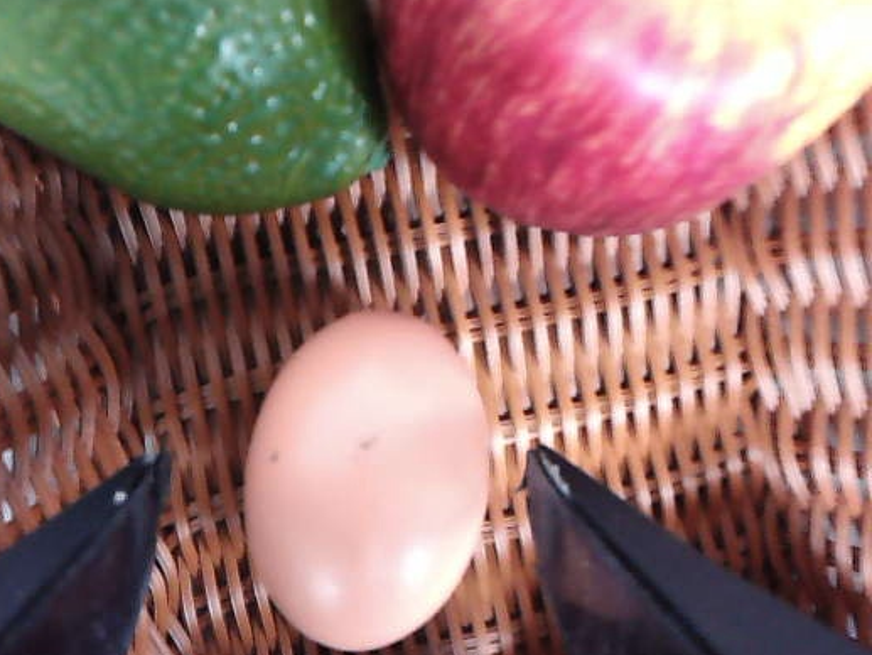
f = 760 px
[request] is the egg narrow enough for a gripper opening of 65 millimeters?
a. Yes b. No
[reply] a
[request] Looking at the picture, would you say the apple is left or right of the egg?
a. left b. right
[reply] b
[request] With the apple as the reference, is the egg down or up on screen?
a. up b. down
[reply] b
